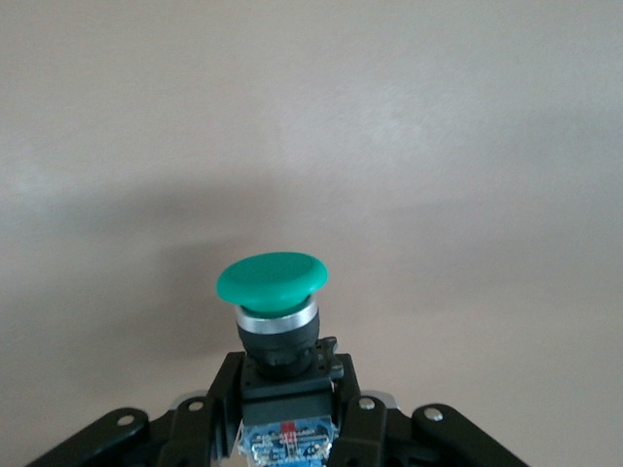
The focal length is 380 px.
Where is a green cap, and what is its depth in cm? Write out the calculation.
Pixel: (269, 282)
Edge pixels: (217, 285), (323, 285)
Size in the image = 323 - 217 = 106 px
Actual size ≈ 3.7 cm
Distance = focal length × actual size / size in the image = 380 × 3.7 / 106 = 13.3 cm
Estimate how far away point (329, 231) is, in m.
0.27
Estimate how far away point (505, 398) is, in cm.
30.9
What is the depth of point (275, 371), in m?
0.13
